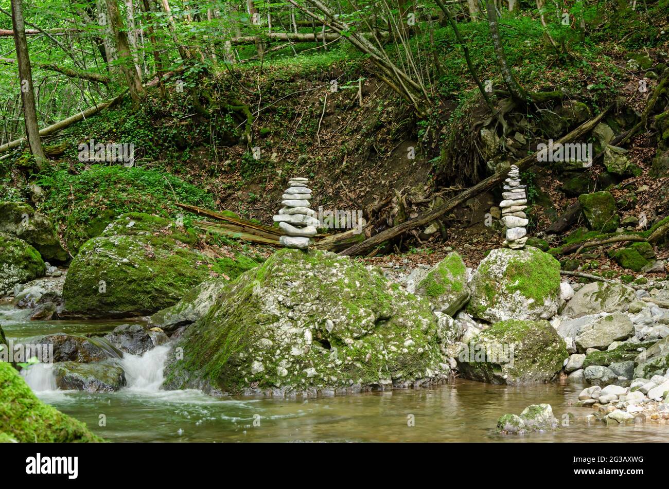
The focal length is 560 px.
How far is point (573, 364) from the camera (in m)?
7.180
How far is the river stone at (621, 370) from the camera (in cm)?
660.2
